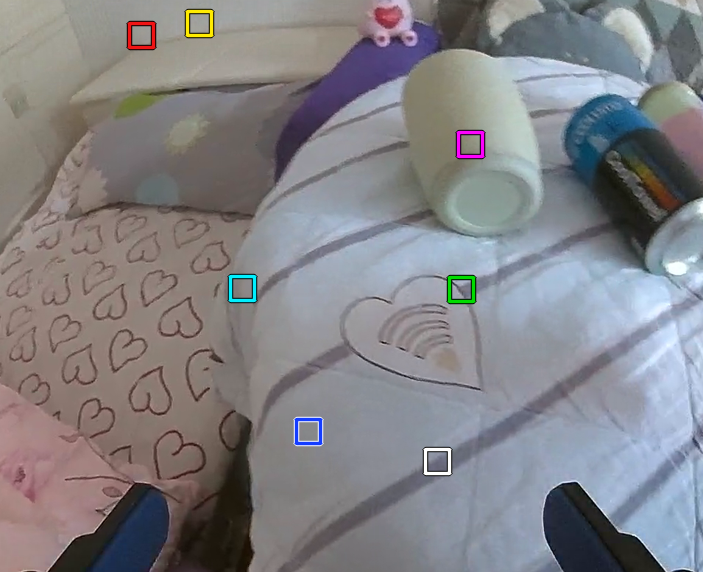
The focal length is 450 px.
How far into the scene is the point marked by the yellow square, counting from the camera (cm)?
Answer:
134.0 cm
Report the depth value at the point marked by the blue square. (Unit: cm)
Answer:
18.9 cm
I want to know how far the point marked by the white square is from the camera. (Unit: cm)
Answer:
16.9 cm
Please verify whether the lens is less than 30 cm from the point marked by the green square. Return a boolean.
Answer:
True
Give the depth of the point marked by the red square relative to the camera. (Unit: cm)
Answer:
141.1 cm
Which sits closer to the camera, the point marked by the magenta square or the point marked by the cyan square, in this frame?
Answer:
The point marked by the magenta square
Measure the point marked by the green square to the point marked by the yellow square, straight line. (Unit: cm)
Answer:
157.0 cm
